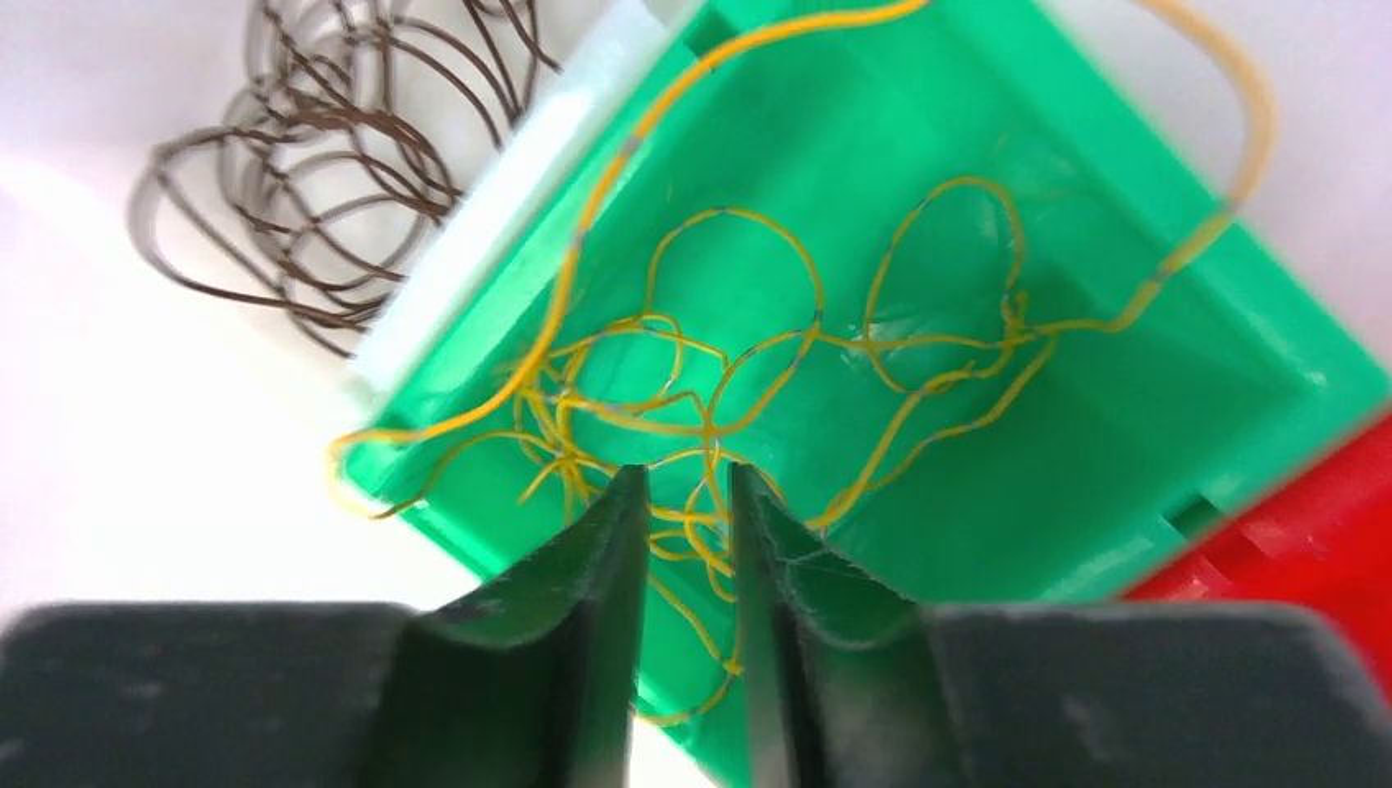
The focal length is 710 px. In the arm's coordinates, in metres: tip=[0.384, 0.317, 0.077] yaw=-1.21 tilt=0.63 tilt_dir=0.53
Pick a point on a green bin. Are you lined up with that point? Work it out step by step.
Green bin: at (1176, 409)
Where the gripper would land if lowered straight down: (712, 402)
Offset right in the picture ≈ 0.090 m
Offset up in the picture ≈ 0.020 m
Picture right, in the arm's axes = (cos(yaw), sin(yaw)) = (cos(-1.21), sin(-1.21)) = (0.353, -0.936)
Picture up, in the arm's axes = (-sin(yaw), cos(yaw)) = (0.936, 0.353)
Move = offset right · picture right + offset up · picture up = 0.090 · (0.353, -0.936) + 0.020 · (0.936, 0.353) = (0.050, -0.077) m
Goal = tip + move = (0.384, 0.317) + (0.050, -0.077) = (0.434, 0.240) m
Length of the move = √(0.050² + (-0.077)²) = 0.092 m
Lined up (within 0.02 m)? 0.092 ≥ 0.02, so no
